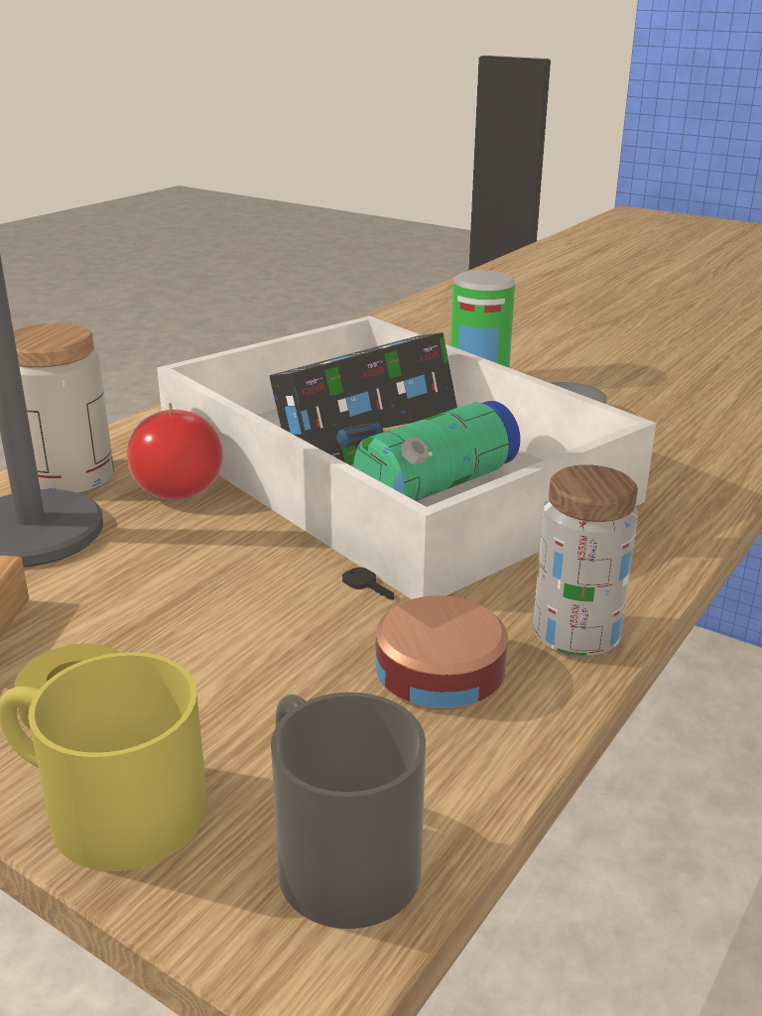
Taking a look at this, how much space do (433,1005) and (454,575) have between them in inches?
37.47

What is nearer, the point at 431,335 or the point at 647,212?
the point at 431,335

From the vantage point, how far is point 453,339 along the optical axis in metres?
1.092

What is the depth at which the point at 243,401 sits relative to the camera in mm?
1028

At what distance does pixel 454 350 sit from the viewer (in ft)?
3.306

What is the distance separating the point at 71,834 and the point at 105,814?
0.028 m

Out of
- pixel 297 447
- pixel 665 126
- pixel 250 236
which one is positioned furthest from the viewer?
pixel 250 236

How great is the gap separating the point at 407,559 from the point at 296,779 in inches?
11.59

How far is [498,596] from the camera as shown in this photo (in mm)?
750

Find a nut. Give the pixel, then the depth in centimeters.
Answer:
(414, 450), 81.7 centimeters

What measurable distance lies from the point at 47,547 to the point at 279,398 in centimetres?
23.9

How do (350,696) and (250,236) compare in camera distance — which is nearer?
(350,696)

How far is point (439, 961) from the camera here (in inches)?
19.16

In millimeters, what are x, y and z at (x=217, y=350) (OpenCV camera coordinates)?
(-627, -604, 3892)

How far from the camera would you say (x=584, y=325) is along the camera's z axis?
1323mm

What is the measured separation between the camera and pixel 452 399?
0.981 m

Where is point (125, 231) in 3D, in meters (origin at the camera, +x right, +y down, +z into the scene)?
(-1.420, -1.536, 5.634)

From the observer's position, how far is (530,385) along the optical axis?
3.074 feet
